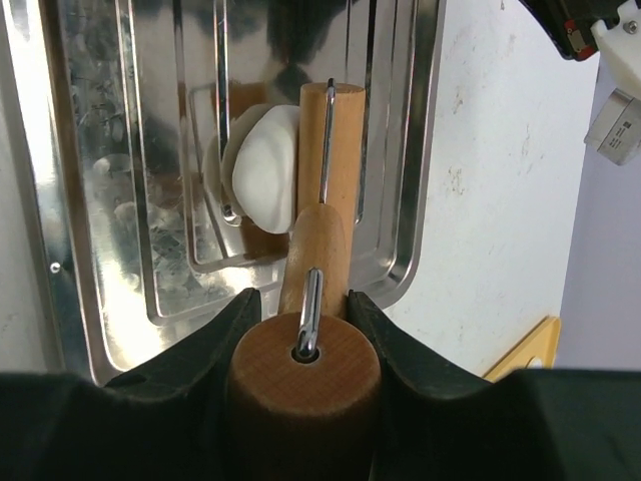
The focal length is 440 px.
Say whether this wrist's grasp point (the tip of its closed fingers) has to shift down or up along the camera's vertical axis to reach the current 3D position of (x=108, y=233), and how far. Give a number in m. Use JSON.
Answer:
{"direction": "up", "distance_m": 0.021}

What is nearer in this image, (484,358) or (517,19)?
(517,19)

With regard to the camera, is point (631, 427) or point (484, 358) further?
point (484, 358)

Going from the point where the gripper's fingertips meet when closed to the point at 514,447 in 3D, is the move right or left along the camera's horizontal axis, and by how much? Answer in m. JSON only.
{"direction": "right", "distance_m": 0.024}

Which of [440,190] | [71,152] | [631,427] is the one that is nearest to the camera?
[631,427]

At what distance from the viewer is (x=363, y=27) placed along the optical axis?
0.261m

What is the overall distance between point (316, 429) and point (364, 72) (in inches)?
9.48

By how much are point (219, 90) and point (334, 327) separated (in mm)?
151

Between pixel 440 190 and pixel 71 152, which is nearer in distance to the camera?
pixel 71 152

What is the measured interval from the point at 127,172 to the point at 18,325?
0.075m

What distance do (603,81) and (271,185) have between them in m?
0.617

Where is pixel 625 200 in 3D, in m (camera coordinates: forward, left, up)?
(0.644, -0.448, 0.058)

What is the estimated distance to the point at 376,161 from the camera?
0.300 metres

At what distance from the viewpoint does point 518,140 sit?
45.6 centimetres

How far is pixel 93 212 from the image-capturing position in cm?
17.9

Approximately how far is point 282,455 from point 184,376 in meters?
0.023

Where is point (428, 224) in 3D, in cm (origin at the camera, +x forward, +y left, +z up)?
(37.3, -9.1, 1.3)

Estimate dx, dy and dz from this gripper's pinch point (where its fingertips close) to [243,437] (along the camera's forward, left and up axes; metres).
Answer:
(-0.068, 0.007, -0.019)

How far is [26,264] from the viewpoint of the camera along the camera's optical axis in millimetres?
166

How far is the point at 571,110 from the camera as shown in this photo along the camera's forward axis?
545mm

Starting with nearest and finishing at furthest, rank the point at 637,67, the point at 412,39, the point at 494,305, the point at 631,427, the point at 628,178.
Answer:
the point at 631,427
the point at 637,67
the point at 412,39
the point at 494,305
the point at 628,178

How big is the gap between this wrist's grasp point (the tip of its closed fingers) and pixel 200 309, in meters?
0.100

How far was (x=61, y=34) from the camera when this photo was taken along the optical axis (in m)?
0.156

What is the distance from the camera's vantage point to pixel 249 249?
24.2 cm

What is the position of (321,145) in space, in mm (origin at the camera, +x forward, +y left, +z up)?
(174, 0, 38)

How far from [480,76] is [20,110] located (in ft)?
1.121

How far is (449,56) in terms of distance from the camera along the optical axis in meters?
0.333
